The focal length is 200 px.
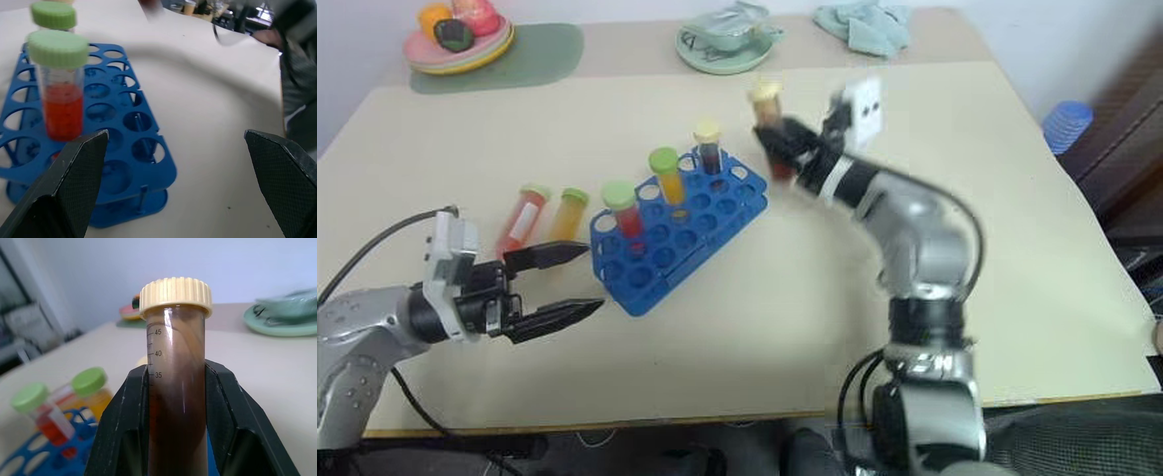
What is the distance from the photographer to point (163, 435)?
8.3 centimetres

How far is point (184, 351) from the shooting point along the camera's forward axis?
83 millimetres

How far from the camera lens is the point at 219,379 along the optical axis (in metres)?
0.075

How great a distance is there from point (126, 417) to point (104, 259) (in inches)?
36.61

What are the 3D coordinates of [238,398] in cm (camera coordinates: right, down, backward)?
(2.8, 1.4, -6.6)

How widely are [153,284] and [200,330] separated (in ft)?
0.095

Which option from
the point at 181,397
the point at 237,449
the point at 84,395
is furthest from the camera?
the point at 84,395

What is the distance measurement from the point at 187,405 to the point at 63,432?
18.6 cm

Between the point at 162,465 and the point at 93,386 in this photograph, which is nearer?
the point at 162,465

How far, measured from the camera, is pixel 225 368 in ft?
0.274

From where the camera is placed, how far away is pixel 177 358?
8.2 cm

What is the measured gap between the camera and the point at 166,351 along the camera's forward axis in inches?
3.29

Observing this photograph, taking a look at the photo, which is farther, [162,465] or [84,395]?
[84,395]

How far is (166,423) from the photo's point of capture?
0.082m

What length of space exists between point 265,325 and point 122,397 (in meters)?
0.394

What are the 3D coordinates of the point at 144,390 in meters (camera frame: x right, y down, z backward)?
(-0.005, 0.013, -0.074)

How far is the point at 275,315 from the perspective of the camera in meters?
0.376

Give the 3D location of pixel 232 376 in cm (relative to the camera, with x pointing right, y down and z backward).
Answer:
(3.0, 0.8, -7.7)

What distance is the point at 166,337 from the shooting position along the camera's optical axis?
84 mm

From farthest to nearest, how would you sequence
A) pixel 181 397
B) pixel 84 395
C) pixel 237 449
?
1. pixel 84 395
2. pixel 181 397
3. pixel 237 449

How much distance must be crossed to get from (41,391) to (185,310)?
0.185 meters

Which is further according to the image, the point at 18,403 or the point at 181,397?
the point at 18,403
